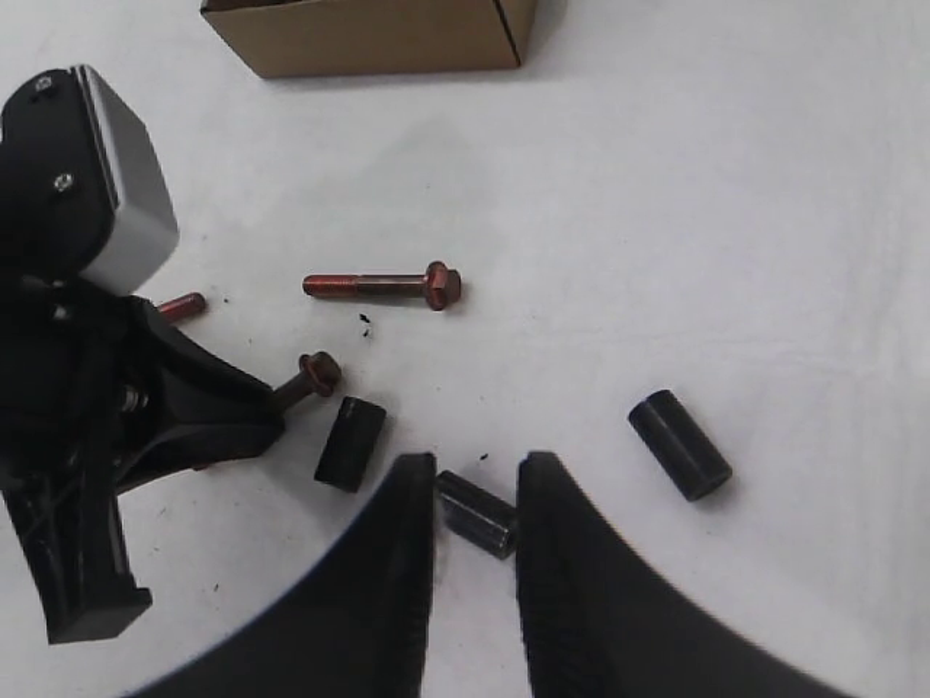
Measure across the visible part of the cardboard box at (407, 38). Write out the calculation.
True span ≈ 15.1 cm
Opposite edges: (223, 38), (528, 38)
Span in the image = 528 - 223 = 305 px
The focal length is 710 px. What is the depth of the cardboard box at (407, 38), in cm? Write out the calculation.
Depth = focal length · true span / span in the image = 710 · 15.1 / 305 = 35.2 cm
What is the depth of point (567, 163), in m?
0.30
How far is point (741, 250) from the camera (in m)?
0.26
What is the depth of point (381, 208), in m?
0.32
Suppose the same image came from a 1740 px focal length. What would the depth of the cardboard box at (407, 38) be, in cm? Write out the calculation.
Depth = focal length · true span / span in the image = 1740 · 15.1 / 305 = 86.1 cm
